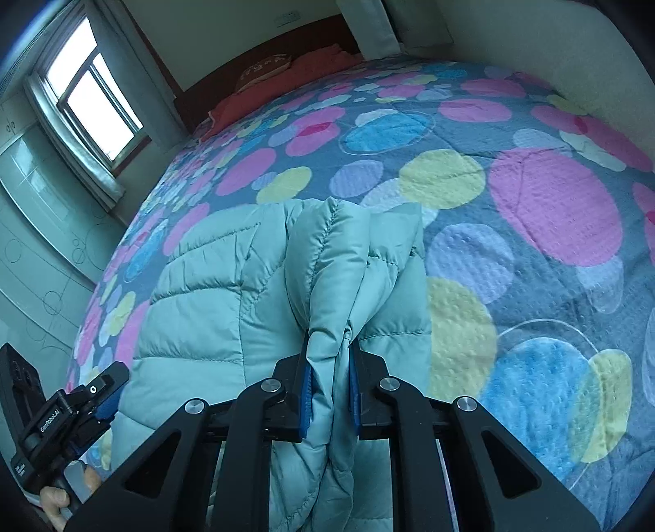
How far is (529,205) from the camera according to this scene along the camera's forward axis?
0.179 meters

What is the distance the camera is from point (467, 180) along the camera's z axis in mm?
228

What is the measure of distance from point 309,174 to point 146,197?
7.712 feet

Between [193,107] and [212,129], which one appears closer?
[212,129]

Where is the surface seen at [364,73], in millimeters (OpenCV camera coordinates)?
(125, -771, 730)

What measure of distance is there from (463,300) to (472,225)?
0.074 metres

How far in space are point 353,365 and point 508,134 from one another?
361 millimetres

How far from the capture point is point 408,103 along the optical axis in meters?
0.401

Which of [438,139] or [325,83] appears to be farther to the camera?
[325,83]

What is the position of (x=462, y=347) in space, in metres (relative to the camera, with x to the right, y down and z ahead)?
(0.090, 0.050, 0.151)

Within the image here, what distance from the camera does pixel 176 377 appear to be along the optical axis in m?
0.148

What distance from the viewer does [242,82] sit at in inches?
41.00

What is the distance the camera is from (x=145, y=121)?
112.2cm

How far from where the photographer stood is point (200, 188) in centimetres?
56.5

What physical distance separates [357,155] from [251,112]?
107.1 cm

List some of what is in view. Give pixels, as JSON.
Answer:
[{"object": "spotty bedspread", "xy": [549, 204]}]

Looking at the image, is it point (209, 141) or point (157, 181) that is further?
point (157, 181)

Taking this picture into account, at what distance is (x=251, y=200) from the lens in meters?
0.390
